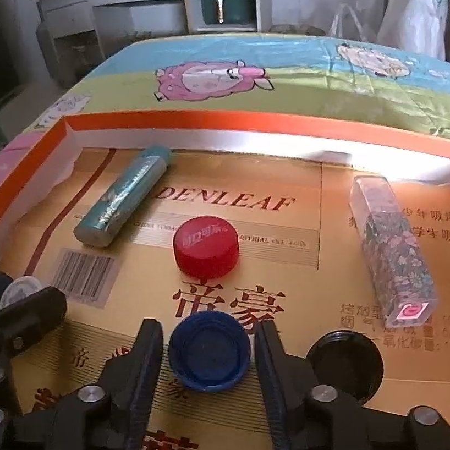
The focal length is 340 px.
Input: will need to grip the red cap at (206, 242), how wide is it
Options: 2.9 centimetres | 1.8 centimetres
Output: 2.9 centimetres
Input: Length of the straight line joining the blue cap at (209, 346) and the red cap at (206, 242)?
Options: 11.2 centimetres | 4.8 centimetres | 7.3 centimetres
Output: 4.8 centimetres
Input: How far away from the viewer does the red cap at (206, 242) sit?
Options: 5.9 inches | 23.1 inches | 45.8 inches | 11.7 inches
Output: 5.9 inches
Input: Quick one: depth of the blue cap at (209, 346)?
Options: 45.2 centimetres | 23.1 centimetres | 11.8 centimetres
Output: 11.8 centimetres
